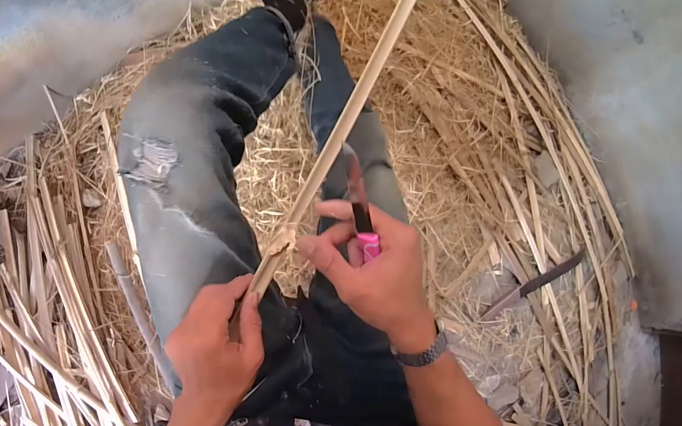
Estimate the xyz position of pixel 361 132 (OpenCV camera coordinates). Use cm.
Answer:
(3.4, -12.4, 57.3)

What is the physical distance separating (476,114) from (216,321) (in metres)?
0.798

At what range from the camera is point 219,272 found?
0.354m

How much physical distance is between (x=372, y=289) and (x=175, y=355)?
0.184 m

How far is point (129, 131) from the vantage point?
0.945 ft

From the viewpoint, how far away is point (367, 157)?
55.6 centimetres

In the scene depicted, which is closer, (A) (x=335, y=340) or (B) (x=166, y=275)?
(B) (x=166, y=275)

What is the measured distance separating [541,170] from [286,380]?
83.1cm

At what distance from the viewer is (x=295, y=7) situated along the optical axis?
0.606 meters

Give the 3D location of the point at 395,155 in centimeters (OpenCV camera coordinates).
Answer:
(13.1, -13.1, 86.1)

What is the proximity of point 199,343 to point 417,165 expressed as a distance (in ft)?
2.242

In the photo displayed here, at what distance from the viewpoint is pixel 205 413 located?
11.52 inches

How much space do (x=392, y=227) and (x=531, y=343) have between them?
835 mm

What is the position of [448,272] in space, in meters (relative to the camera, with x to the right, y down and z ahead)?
(0.257, 0.136, 0.845)

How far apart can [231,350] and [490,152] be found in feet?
2.626

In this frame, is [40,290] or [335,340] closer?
[335,340]

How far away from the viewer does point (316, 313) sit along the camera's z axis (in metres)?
0.511

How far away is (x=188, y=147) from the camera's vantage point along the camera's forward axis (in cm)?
29.8

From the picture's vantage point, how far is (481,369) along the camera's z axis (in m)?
0.856

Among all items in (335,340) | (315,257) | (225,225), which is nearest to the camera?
(315,257)

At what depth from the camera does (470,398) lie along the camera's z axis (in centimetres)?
34.6

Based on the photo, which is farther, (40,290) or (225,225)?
(40,290)

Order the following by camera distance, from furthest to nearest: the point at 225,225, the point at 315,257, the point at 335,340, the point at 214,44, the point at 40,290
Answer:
1. the point at 40,290
2. the point at 335,340
3. the point at 214,44
4. the point at 225,225
5. the point at 315,257
